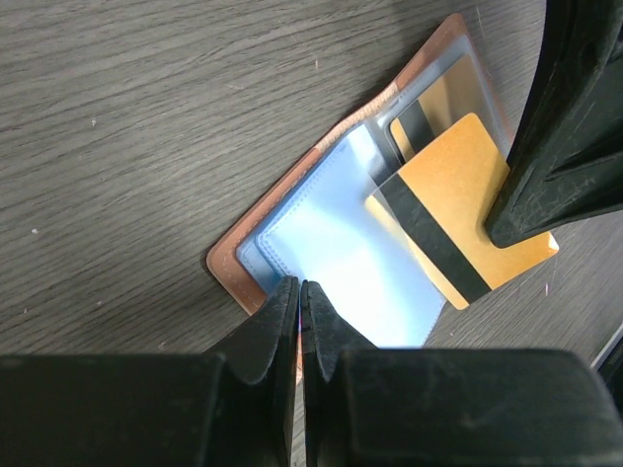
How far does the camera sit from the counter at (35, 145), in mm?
Roughly 107 mm.
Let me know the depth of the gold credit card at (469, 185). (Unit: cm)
Roughly 17.2 cm.
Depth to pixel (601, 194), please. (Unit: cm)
Depth: 16.5 cm.
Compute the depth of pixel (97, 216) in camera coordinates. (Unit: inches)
It's 4.6 in away.
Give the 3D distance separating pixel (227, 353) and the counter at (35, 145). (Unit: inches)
Best guess: 3.0 in.
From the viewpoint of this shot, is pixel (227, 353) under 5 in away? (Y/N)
Y
